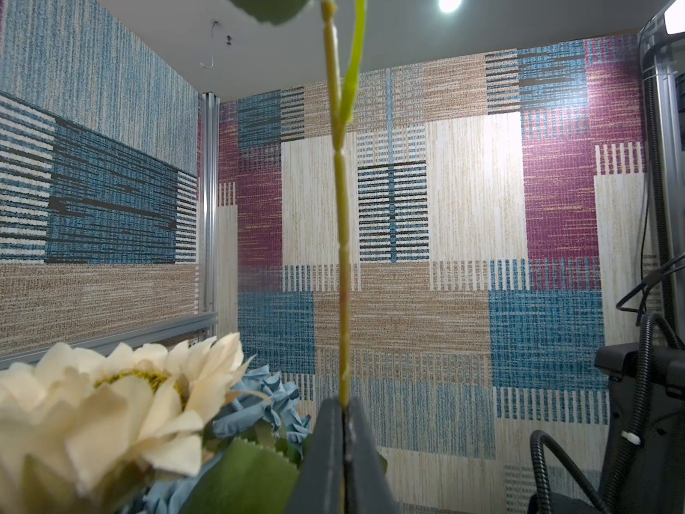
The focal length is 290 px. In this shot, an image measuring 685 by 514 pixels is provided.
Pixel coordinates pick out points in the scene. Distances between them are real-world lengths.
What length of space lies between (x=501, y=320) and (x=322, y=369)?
423 mm

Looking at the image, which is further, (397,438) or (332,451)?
(397,438)

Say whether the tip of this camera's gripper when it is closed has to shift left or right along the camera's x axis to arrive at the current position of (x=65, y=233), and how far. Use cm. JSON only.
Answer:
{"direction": "left", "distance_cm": 44.8}

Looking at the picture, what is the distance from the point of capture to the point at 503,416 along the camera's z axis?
0.620 metres

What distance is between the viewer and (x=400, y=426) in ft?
2.193

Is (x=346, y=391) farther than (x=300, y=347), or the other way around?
(x=300, y=347)

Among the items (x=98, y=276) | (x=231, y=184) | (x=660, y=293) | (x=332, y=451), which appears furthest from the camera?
(x=231, y=184)

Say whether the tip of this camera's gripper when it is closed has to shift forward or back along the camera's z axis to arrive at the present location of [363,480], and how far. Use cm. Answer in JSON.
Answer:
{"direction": "back", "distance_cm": 3.1}

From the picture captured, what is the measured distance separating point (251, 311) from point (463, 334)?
52.2cm

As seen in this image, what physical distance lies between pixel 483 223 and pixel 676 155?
350mm

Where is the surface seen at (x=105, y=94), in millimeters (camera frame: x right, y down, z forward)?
(-433, -278, 514)

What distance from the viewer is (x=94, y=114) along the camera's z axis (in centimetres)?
49.5

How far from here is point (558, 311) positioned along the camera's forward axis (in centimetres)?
60.1

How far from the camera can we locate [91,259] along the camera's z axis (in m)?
0.504

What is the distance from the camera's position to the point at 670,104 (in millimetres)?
545

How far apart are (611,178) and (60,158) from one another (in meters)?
1.007

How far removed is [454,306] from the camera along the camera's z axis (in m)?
0.642

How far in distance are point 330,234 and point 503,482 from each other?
625 millimetres

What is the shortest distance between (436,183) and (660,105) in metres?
0.426

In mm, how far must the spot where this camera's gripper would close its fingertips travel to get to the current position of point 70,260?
585

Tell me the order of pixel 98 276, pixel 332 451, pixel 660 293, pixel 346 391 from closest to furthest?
1. pixel 332 451
2. pixel 346 391
3. pixel 98 276
4. pixel 660 293

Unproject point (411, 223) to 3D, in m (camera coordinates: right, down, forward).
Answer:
(0.157, -0.074, 0.663)

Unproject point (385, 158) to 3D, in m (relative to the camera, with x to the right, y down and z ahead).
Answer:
(0.100, -0.220, 0.676)

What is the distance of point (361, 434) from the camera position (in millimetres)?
77

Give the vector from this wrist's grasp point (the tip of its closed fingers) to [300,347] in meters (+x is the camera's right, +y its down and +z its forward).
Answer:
(-0.106, 0.161, 0.631)

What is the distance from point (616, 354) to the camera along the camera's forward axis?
0.337m
